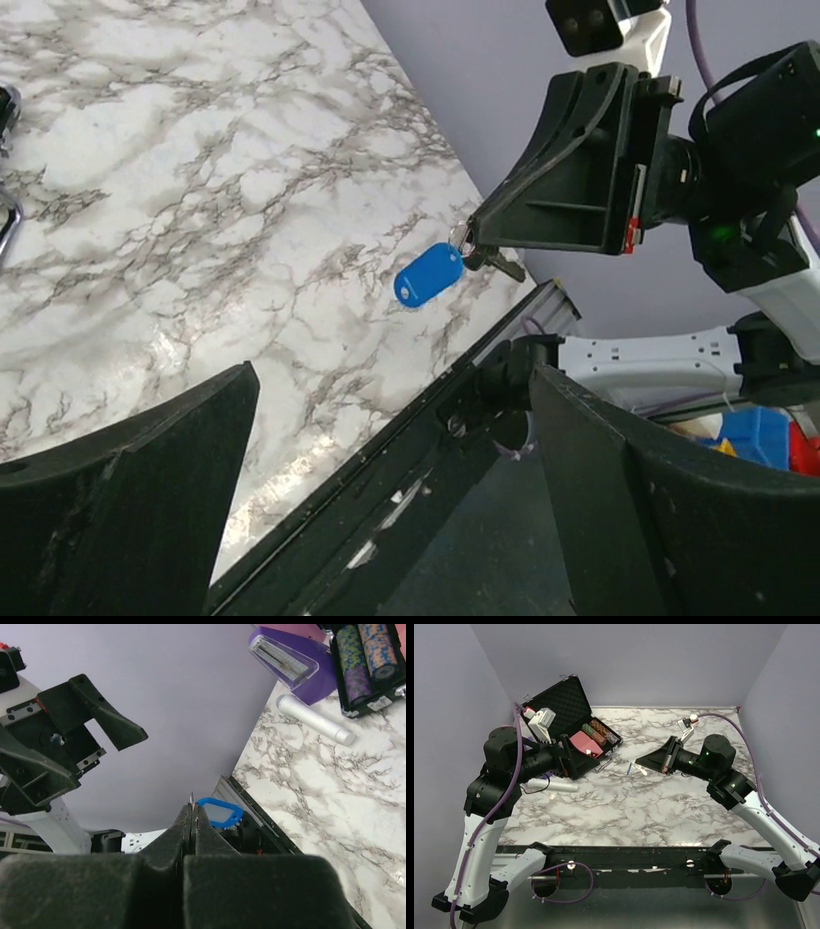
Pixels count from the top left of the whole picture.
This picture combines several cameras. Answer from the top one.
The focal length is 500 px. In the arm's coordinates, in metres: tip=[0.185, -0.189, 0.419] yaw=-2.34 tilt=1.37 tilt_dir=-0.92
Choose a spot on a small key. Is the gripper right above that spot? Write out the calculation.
Small key: pixel (497, 265)
Spot straight below the gripper: (140, 493)
Gap right in the image ≈ 0.098 m
Gap up in the image ≈ 0.095 m
Image right, in the arm's axes = (cos(yaw), sin(yaw)) = (cos(-2.34), sin(-2.34)) = (-0.696, -0.718)
Image up, in the arm's axes = (-sin(yaw), cos(yaw)) = (0.718, -0.696)
Move = gap right × image right + gap up × image up = 0.098 × (-0.696, -0.718) + 0.095 × (0.718, -0.696) = (0.000, -0.136) m
Goal = tip + move = (0.185, -0.189) + (0.000, -0.136) = (0.185, -0.325) m
Length of the move = √(0.000² + (-0.136)²) = 0.136 m
Lined up (within 0.02 m)? 0.136 ≥ 0.02, so no
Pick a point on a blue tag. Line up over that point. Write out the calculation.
Blue tag: pixel (427, 277)
Spot straight below the gripper: (140, 493)
Gap right in the image ≈ 0.062 m
Gap up in the image ≈ 0.082 m
Image right, in the arm's axes = (cos(yaw), sin(yaw)) = (cos(-2.34), sin(-2.34)) = (-0.696, -0.718)
Image up, in the arm's axes = (-sin(yaw), cos(yaw)) = (0.718, -0.696)
Move = gap right × image right + gap up × image up = 0.062 × (-0.696, -0.718) + 0.082 × (0.718, -0.696) = (0.016, -0.102) m
Goal = tip + move = (0.185, -0.189) + (0.016, -0.102) = (0.201, -0.291) m
Length of the move = √(0.016² + (-0.102)²) = 0.103 m
Lined up before moving (within 0.02 m)? 0.103 ≥ 0.02, so no
